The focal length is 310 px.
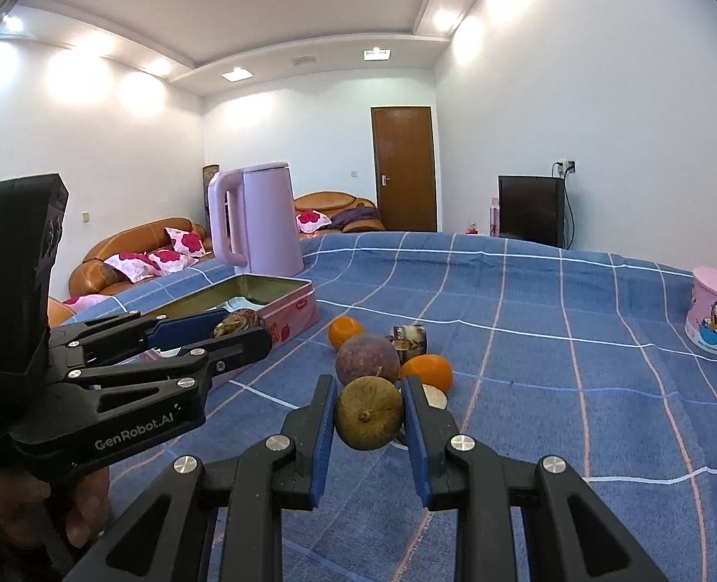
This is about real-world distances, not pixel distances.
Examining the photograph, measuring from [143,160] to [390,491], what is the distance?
12.948 feet

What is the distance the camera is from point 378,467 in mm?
162

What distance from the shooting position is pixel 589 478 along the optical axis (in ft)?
0.389

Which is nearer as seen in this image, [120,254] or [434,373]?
[434,373]

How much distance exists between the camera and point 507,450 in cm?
15.9

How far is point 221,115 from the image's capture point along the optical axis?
387.9 cm

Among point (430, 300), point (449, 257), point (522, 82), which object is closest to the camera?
point (430, 300)

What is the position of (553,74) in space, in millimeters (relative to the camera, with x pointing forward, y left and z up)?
(1216, -1145, 1318)

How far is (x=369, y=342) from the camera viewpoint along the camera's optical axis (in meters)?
0.218

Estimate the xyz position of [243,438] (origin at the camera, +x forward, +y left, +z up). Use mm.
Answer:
(190, 82, -103)

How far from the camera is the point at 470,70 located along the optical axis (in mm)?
2423

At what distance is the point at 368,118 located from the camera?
13.109 feet

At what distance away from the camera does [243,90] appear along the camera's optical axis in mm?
3780

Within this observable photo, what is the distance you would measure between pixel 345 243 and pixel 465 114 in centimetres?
315.7

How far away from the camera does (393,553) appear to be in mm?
106

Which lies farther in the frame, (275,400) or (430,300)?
(430,300)

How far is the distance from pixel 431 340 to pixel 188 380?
246 mm

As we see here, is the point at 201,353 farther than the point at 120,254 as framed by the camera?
No

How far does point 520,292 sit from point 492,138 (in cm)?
253.8

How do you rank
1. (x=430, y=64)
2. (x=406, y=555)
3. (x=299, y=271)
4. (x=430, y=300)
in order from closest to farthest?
(x=406, y=555) → (x=430, y=300) → (x=299, y=271) → (x=430, y=64)

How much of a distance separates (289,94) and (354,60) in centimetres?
107.4

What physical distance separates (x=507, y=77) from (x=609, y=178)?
1.361 meters

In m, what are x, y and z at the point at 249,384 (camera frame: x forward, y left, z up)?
(0.253, 0.097, -0.082)
